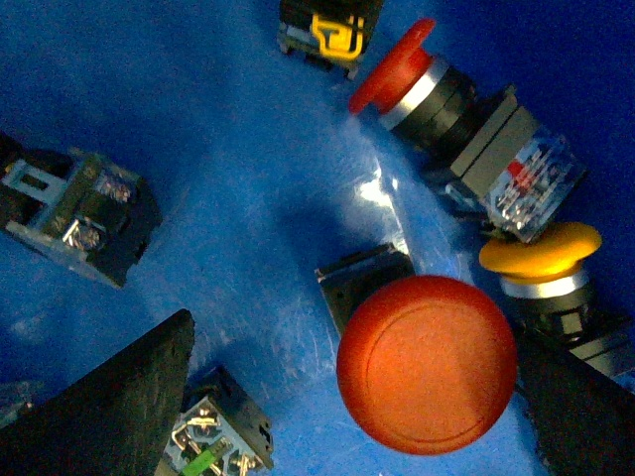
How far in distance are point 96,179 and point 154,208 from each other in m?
0.024

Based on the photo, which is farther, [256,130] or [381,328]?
[256,130]

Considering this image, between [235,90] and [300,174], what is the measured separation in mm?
39

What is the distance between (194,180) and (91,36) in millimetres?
65

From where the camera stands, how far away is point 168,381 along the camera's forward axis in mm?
85

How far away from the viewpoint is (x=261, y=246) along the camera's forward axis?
15.1 centimetres

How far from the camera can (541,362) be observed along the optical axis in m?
0.090

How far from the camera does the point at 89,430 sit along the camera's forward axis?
6.2 cm

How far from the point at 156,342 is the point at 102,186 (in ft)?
0.177

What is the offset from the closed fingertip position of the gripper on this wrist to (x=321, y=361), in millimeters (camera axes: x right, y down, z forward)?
(-7, 25, 53)

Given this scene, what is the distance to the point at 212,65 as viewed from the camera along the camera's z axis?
0.483ft

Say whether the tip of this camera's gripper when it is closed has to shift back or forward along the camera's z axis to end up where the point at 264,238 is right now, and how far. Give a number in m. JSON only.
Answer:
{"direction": "forward", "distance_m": 0.049}

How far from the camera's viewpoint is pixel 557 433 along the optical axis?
0.085 metres

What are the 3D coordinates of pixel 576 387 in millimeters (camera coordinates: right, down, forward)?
(52, 29, 79)

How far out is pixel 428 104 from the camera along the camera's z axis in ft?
0.399

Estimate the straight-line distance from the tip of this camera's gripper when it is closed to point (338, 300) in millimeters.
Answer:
25

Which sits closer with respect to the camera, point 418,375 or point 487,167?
point 418,375

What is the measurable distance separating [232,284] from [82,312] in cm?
5.7

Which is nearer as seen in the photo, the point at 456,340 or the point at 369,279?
the point at 456,340

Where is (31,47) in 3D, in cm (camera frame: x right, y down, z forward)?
(-10.4, -7.2, 14.3)

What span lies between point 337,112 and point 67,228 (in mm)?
98

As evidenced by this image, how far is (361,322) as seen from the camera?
0.081 meters

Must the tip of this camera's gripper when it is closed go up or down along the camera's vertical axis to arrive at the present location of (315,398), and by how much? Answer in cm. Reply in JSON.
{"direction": "down", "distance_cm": 3.9}

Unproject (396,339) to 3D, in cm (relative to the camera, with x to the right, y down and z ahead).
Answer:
(1.6, 1.9, 7.8)

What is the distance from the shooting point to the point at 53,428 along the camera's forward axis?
61 millimetres
